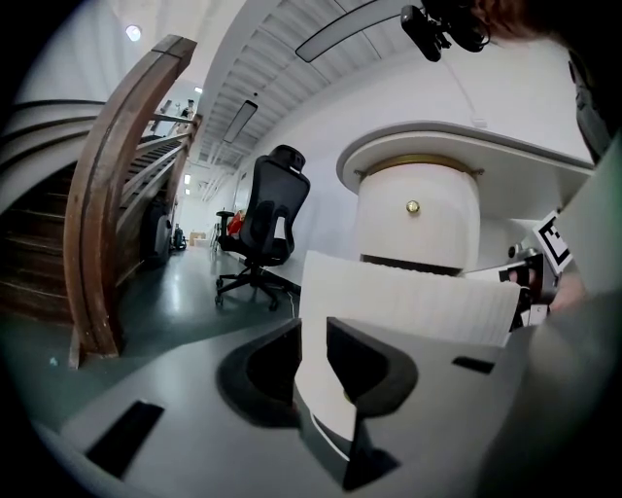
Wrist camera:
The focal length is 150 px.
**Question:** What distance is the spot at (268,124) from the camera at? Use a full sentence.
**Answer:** Relative to the camera, the spot at (268,124) sits at a depth of 2.147 meters.

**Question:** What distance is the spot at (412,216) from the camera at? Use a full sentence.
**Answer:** Relative to the camera, the spot at (412,216) sits at a depth of 0.267 meters.

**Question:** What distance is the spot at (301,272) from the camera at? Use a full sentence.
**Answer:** Relative to the camera, the spot at (301,272) sits at a depth of 1.279 meters.

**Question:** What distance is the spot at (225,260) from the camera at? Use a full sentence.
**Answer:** Relative to the camera, the spot at (225,260) sits at a depth of 2.436 meters.

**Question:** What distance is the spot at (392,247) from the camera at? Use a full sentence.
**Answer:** Relative to the camera, the spot at (392,247) sits at a depth of 0.295 meters.

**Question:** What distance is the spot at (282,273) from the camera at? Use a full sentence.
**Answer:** Relative to the camera, the spot at (282,273) sits at a depth of 1.485 meters.

